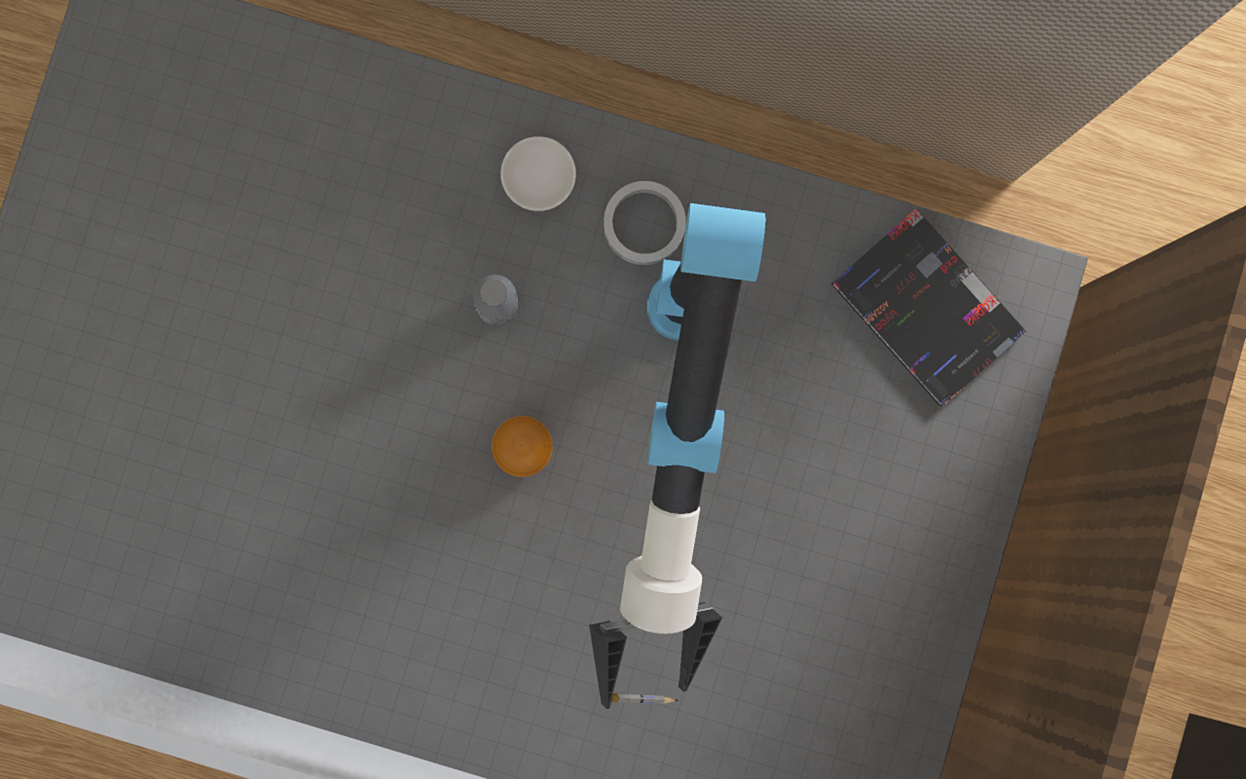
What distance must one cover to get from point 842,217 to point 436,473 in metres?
0.565

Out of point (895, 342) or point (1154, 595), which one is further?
point (895, 342)

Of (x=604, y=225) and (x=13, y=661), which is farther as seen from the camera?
(x=604, y=225)

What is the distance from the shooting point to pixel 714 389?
191.3cm

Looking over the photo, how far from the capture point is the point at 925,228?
2461 millimetres

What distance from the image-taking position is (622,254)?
244.2cm

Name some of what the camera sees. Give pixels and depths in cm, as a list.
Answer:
- pencil (641, 698): 209.4 cm
- book (929, 308): 245.4 cm

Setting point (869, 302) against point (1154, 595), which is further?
point (869, 302)

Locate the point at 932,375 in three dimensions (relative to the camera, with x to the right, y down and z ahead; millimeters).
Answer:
(361, -16, 2448)

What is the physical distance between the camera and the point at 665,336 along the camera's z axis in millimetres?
2449

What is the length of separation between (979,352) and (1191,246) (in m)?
0.310

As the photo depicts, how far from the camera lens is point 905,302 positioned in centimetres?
245.4

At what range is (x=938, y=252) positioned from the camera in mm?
2459

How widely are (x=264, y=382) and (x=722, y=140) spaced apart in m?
1.047

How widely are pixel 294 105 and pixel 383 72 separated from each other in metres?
0.111

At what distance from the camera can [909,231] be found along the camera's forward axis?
96.85 inches

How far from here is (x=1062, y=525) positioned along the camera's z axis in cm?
243.3

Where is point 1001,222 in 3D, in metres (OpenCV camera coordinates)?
(0.585, -0.258, 3.239)
